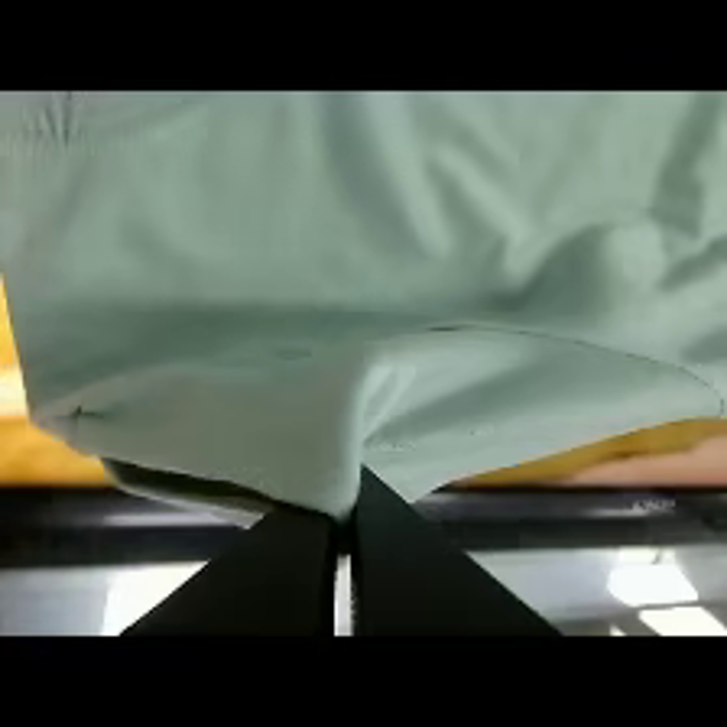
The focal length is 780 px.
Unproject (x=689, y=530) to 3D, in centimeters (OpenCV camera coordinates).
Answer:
(18.8, 8.3, 41.8)

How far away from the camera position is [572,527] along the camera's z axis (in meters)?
0.392

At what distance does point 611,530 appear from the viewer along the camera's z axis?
401 mm

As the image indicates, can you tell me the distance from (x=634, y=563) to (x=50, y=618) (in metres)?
0.290

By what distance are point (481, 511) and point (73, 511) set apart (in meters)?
0.184

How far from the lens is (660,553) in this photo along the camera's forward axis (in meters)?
0.416

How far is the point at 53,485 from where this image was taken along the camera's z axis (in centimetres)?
30.1

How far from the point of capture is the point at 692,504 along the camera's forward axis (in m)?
0.414

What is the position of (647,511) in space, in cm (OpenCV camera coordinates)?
(16.1, 7.0, 40.6)

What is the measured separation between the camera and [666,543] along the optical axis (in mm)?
415

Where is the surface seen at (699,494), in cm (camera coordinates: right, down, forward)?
(19.3, 6.4, 41.7)

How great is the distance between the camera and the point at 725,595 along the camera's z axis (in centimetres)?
44.3

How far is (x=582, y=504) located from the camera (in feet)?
1.282

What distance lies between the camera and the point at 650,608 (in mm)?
430
